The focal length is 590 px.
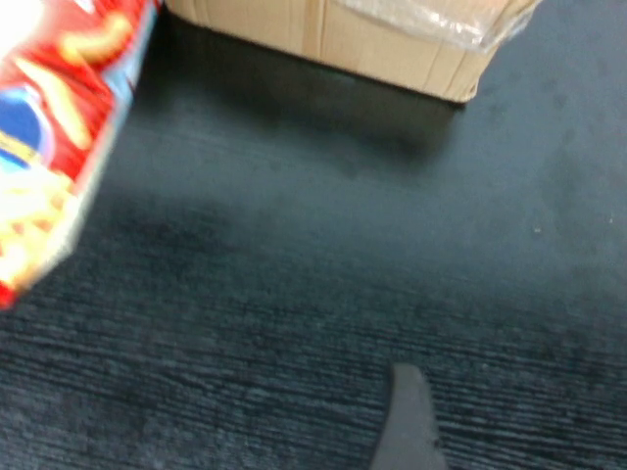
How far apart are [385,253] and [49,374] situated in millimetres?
279

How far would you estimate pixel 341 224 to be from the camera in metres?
0.500

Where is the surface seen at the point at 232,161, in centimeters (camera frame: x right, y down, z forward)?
(-6.8, -7.4, 50.7)

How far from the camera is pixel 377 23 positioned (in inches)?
17.64

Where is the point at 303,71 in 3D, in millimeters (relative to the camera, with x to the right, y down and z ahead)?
(-8, -158, 532)

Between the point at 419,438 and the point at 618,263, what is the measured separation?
1.583 feet

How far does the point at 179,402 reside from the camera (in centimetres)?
45.6

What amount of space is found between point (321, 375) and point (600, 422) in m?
0.222

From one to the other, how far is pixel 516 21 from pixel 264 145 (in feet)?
0.723

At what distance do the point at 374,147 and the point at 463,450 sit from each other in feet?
0.848

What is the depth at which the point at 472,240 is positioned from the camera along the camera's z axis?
50.3cm

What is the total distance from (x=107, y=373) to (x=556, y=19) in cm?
50.8

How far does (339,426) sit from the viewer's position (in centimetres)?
45.8

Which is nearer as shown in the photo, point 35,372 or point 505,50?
point 35,372

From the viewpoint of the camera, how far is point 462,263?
49.7 centimetres

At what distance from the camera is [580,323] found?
0.490 m

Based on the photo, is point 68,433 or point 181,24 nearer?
point 68,433

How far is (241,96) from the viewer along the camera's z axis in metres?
0.523

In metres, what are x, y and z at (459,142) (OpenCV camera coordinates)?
(0.130, -0.093, 0.525)

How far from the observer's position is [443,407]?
18.35 inches

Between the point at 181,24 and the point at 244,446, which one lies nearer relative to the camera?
the point at 244,446
